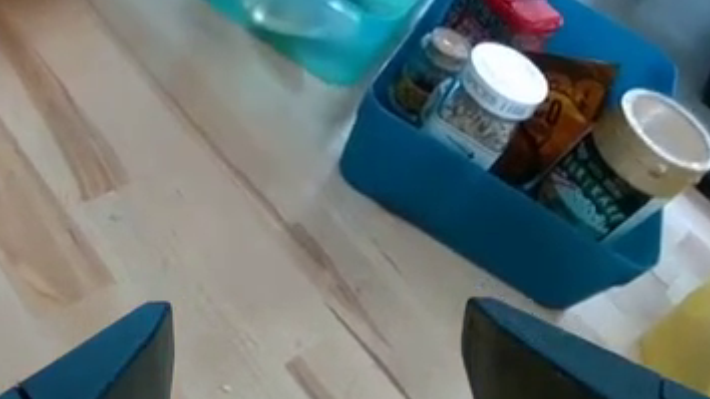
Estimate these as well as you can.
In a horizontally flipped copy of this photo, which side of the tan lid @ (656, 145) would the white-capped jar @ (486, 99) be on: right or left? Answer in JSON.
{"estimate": "right"}
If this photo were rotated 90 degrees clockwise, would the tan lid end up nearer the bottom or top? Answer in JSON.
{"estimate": "bottom"}
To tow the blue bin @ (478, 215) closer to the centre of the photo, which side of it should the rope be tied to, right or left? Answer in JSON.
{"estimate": "left"}
